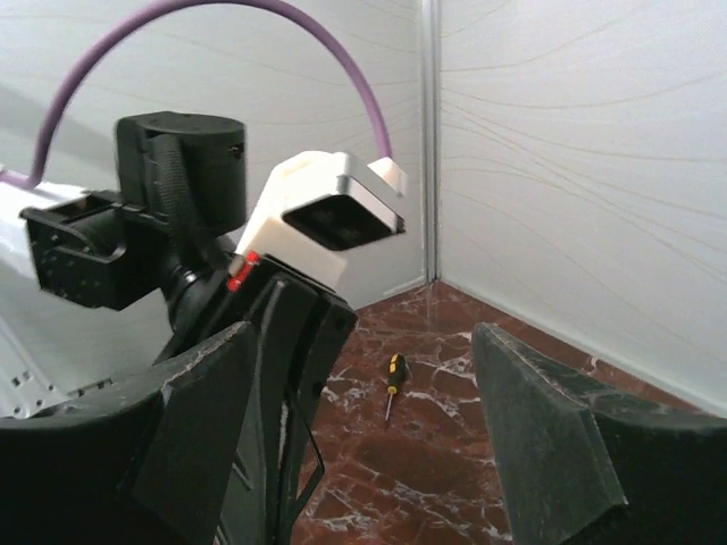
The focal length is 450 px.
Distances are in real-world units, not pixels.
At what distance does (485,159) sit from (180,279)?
2.409ft

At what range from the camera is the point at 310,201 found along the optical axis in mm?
199

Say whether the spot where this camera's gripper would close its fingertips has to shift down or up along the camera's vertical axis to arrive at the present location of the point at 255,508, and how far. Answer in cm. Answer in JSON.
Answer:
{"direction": "down", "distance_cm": 7.5}

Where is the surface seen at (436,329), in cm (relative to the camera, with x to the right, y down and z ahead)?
(13.4, 10.3, 85.4)

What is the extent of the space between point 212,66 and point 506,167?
537 millimetres

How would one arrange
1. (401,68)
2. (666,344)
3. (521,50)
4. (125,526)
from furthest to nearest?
1. (401,68)
2. (521,50)
3. (666,344)
4. (125,526)

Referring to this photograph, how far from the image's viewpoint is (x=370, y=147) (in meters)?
0.91

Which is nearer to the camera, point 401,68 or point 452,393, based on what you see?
point 452,393

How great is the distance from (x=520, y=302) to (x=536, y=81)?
408 millimetres

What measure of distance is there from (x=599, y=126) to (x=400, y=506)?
59.3cm

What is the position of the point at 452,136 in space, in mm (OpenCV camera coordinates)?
(178, -289, 922)

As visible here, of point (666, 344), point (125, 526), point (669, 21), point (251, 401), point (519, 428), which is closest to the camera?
point (125, 526)

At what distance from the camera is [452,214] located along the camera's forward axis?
38.99 inches

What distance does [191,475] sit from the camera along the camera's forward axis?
0.10 meters

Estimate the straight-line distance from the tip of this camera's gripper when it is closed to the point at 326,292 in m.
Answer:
0.08

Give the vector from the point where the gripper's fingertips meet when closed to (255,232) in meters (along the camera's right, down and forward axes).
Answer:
(-0.048, -0.039, 0.066)

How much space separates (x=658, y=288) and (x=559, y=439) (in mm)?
691

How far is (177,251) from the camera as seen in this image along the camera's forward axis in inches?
9.83

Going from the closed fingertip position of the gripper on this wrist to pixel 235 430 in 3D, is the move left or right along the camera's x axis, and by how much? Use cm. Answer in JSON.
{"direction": "left", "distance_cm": 3.1}

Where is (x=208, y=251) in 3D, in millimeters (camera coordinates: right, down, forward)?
(-87, -14, 246)

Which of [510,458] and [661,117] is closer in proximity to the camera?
[510,458]

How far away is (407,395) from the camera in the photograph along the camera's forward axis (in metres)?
0.69

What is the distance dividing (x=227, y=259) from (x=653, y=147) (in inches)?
23.85

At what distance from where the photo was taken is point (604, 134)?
2.134ft

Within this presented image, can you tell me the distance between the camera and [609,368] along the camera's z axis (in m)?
0.71

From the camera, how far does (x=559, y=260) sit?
783 mm

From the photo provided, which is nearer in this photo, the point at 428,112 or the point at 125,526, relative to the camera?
the point at 125,526
